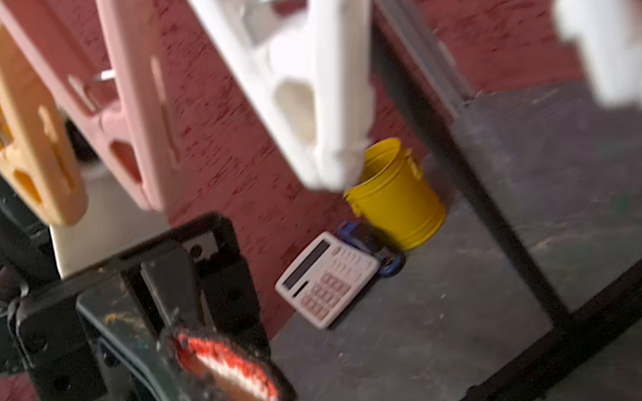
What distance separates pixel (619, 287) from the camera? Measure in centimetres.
47.2 centimetres
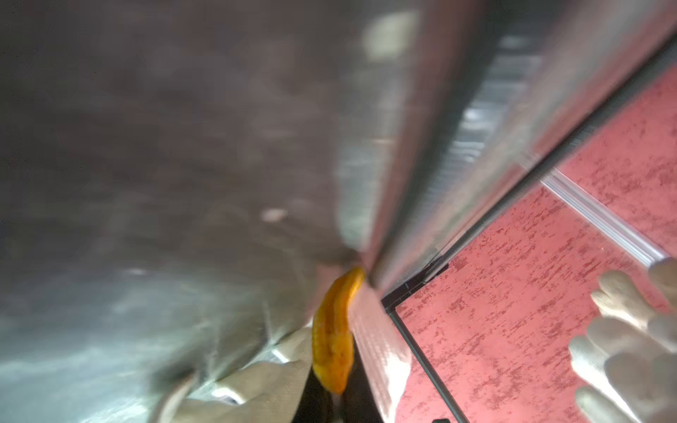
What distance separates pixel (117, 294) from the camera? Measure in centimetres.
5.0 centimetres
